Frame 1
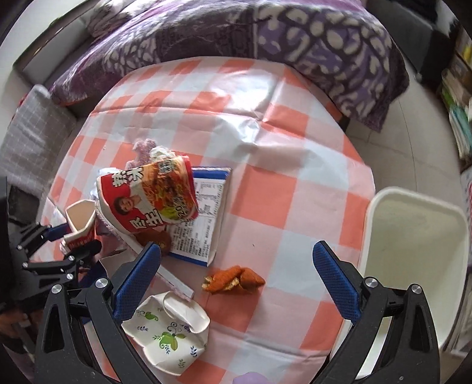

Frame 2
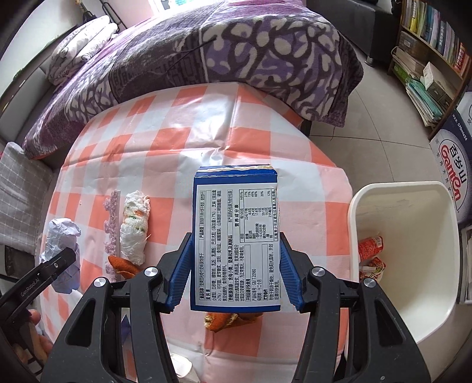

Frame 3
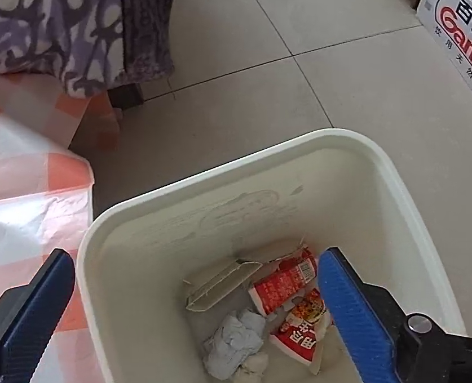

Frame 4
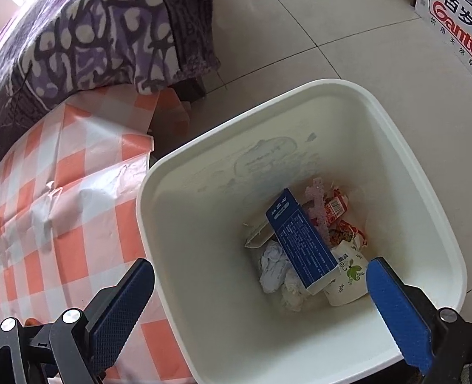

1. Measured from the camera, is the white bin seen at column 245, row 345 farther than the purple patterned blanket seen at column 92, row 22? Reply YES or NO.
NO
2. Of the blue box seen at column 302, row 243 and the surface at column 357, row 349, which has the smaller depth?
the surface at column 357, row 349
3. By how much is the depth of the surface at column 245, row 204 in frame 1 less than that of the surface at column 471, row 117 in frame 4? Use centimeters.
17.5 cm
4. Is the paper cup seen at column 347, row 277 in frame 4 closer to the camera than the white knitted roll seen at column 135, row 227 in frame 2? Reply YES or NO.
NO
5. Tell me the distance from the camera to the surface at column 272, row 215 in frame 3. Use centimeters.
33.9 cm
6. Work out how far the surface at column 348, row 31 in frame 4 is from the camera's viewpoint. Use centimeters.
49.8 cm
